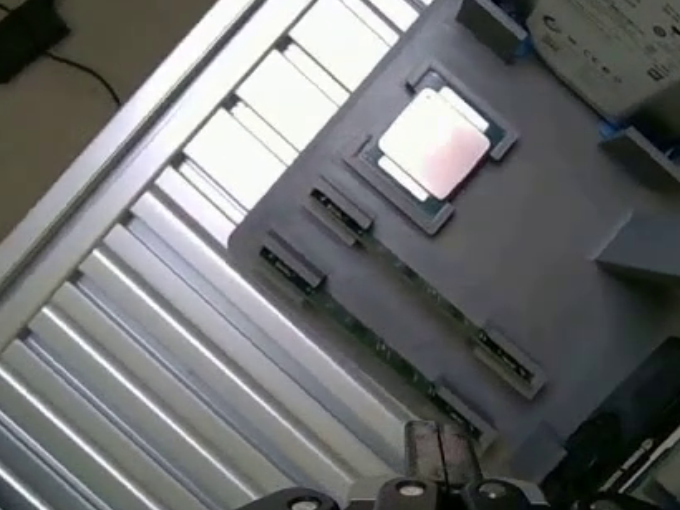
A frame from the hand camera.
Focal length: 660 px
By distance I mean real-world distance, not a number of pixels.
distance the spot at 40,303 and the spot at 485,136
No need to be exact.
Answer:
24 cm
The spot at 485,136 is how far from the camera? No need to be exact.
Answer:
30 cm
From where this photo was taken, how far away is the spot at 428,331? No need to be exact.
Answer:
32 cm
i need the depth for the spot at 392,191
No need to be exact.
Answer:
31 cm
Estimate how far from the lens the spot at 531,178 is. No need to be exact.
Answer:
32 cm
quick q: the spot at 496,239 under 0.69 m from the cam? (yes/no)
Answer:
yes
